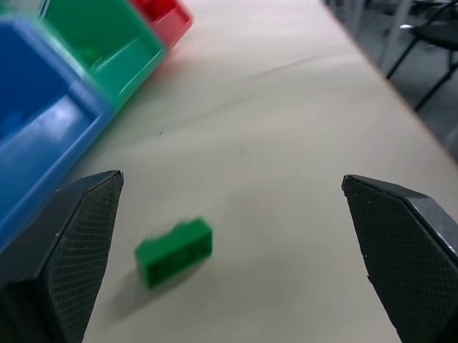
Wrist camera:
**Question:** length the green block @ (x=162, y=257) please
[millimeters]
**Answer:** 32 millimeters.

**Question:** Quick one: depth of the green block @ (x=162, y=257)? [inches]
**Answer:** Approximately 4.9 inches.

